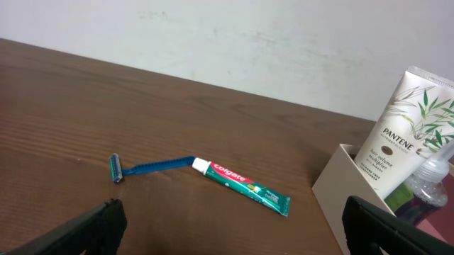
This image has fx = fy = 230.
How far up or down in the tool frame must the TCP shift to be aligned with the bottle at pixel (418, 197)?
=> Down 0.11 meters
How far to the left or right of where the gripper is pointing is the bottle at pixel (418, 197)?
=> Right 0.21 meters
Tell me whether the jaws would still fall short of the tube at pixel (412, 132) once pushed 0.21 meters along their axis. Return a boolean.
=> False
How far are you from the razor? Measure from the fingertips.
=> About 0.25 meters
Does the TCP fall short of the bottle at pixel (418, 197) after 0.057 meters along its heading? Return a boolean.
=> True
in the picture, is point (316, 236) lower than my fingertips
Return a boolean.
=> True
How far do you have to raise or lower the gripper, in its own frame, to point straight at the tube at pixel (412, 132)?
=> Down 0.03 meters
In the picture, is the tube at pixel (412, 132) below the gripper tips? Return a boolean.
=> False
